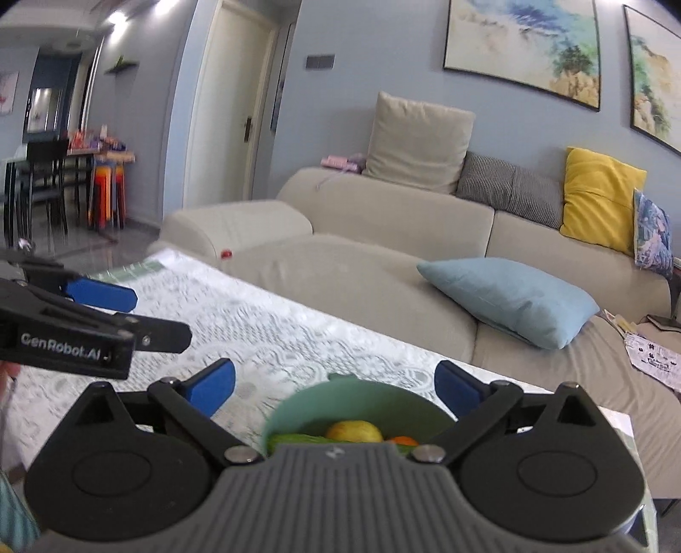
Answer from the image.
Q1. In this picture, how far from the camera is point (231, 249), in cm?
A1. 97.9 cm

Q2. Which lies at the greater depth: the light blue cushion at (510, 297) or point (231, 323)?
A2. the light blue cushion at (510, 297)

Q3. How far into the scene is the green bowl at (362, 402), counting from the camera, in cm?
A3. 33.5 cm

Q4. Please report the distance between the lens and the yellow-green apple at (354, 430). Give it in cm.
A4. 29.2 cm

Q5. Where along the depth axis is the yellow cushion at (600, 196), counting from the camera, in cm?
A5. 93.8 cm

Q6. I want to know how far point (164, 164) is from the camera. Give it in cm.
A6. 206.6 cm

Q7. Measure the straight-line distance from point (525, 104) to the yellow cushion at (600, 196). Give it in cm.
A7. 53.3 cm

